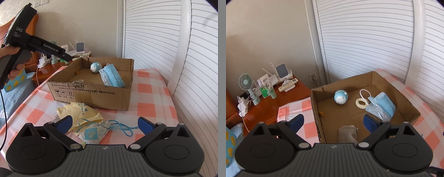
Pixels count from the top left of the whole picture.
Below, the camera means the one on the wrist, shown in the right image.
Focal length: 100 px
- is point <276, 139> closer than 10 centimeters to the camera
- yep
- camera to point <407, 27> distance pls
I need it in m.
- ~0.275 meters
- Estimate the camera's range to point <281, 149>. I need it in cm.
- ~4.9 centimeters
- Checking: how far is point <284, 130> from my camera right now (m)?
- ~0.072 meters
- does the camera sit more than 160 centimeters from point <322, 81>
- nope
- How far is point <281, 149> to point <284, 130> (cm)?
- ~2.5 centimeters
